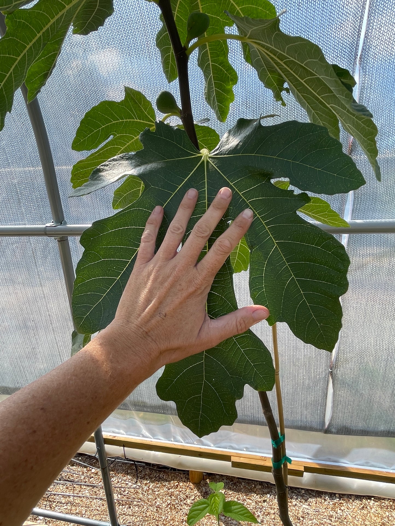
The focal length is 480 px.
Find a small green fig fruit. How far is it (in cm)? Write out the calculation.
Position in the image: (196, 25)
Opposite edges: (187, 42), (204, 12)
Span in pixels = sqrt((204 - 187)**2 + (42 - 12)**2) = 34 px
Physical span ~ 3.4 cm
Depth = focal length * physical span / span in pixels = 480 * 3.4 / 34 = 48.0 cm
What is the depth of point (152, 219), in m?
0.505
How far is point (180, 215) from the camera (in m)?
0.499
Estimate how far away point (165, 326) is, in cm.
49.0
